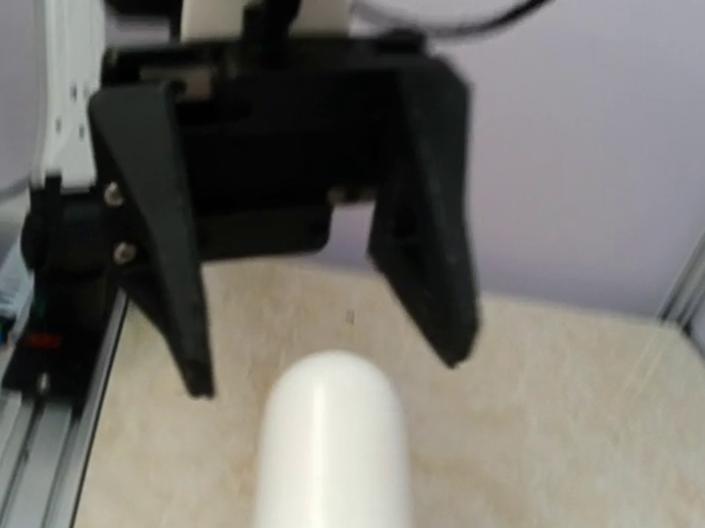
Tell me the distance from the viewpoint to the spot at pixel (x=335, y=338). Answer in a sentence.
The distance between the lens and the spot at pixel (x=335, y=338) is 677 mm.
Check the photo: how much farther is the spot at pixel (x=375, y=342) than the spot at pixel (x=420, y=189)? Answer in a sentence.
The depth offset of the spot at pixel (x=375, y=342) relative to the spot at pixel (x=420, y=189) is 512 mm.
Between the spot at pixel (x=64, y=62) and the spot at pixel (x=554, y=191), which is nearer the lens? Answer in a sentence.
Of the spot at pixel (x=554, y=191) and the spot at pixel (x=64, y=62), nearest the camera position is the spot at pixel (x=64, y=62).
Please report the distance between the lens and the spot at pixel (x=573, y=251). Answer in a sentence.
Seen from the camera, the spot at pixel (x=573, y=251) lies at a depth of 882 mm.
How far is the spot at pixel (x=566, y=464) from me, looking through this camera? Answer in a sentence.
The distance between the lens and the spot at pixel (x=566, y=464) is 606 mm.
